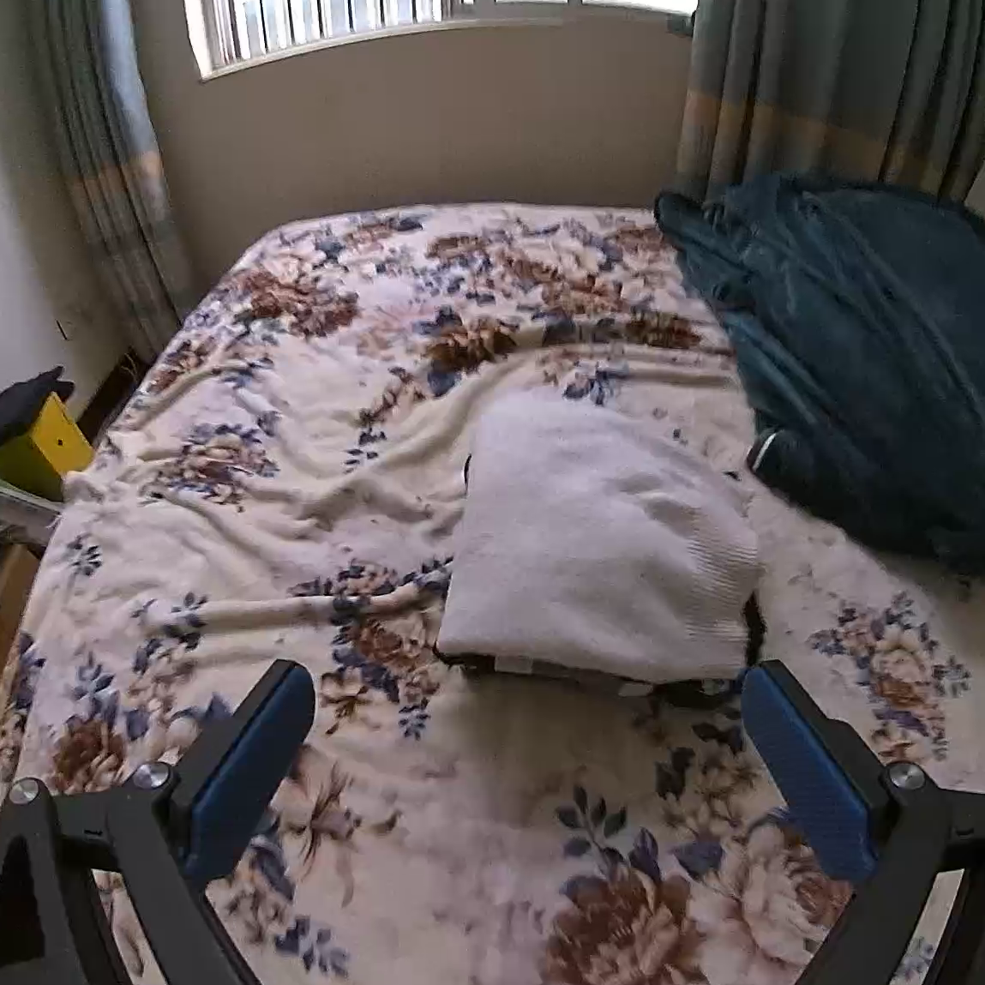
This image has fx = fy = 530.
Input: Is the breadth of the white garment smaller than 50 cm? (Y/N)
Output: Y
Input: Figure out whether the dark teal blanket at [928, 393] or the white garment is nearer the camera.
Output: the white garment
